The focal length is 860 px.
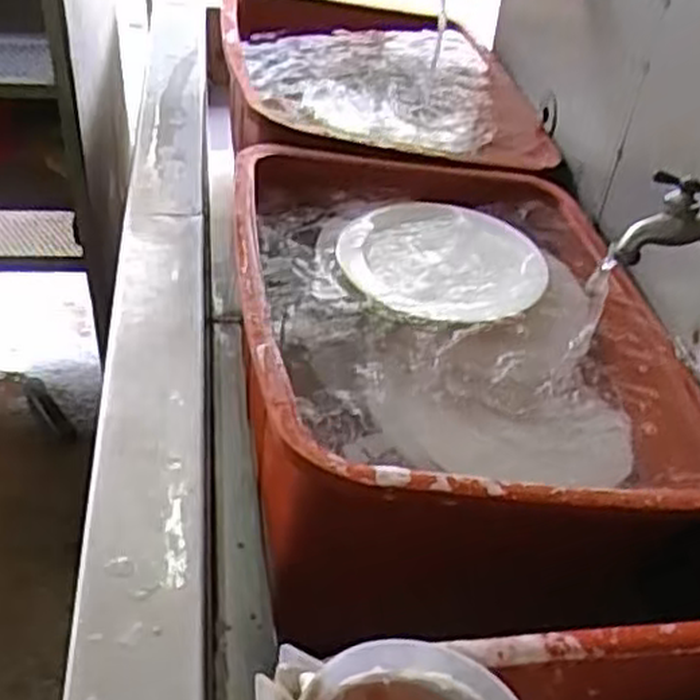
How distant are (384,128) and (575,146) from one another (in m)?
0.259

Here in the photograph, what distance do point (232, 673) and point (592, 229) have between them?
2.135 ft

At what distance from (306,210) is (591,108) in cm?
41.7

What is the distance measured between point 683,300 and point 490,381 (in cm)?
23.3

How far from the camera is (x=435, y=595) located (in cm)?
79.4

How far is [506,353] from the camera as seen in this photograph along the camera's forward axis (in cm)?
85.2

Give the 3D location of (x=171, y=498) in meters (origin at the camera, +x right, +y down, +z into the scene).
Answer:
(-0.162, 0.135, 0.782)

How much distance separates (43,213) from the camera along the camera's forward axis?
5.124 ft

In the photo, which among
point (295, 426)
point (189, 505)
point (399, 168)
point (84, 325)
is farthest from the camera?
point (84, 325)

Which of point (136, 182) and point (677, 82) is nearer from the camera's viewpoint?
point (677, 82)

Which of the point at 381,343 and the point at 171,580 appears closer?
the point at 171,580

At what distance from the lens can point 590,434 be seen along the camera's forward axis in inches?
30.31

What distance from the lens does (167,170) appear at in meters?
1.219

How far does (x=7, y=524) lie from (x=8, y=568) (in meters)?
0.090

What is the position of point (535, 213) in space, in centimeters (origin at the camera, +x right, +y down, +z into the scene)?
(22.7, -16.7, 105.7)

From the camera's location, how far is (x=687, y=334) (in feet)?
2.848

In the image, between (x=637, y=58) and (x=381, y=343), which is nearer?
(x=381, y=343)

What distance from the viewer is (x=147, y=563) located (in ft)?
2.391

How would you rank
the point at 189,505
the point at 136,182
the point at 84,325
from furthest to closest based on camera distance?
1. the point at 84,325
2. the point at 136,182
3. the point at 189,505

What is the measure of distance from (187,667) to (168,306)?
0.449m

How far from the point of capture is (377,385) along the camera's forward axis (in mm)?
801

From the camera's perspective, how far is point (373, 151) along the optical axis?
1.075 meters

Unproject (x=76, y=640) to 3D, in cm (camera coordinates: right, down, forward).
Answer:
(-21.4, 22.7, 67.2)
